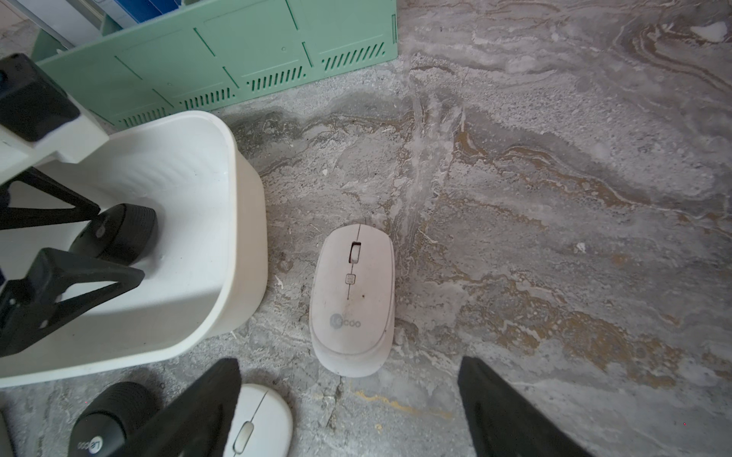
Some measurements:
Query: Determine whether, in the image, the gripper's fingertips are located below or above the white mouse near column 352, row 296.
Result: below
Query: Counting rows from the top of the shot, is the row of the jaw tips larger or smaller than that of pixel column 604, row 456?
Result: smaller
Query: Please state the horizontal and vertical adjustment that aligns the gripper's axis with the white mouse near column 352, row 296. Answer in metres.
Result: left 0.001, down 0.029
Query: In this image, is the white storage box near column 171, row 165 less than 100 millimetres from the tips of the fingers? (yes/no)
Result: no
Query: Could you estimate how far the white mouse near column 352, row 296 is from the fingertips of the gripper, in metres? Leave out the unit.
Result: 0.078
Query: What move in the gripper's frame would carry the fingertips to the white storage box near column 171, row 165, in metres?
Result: left 0.174, up 0.026, forward 0.179
